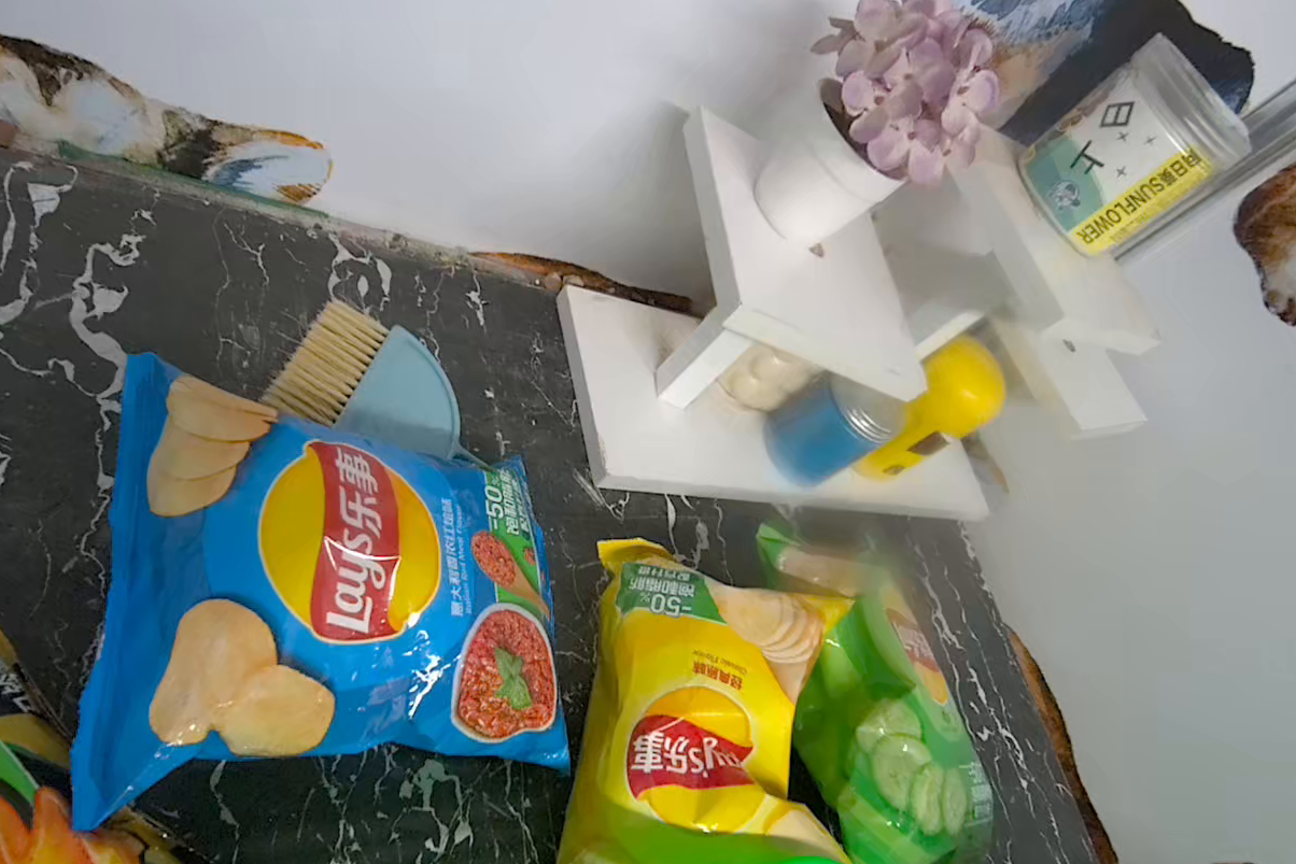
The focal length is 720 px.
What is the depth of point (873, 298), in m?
0.443
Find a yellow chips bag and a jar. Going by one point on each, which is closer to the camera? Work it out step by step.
Yellow chips bag: pixel (681, 811), depth ≈ 33.8 cm
Jar: pixel (1155, 135), depth ≈ 40.7 cm
Comparison: 33.8 < 40.7
Answer: yellow chips bag
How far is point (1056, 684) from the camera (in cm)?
69.0
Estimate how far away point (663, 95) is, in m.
0.457
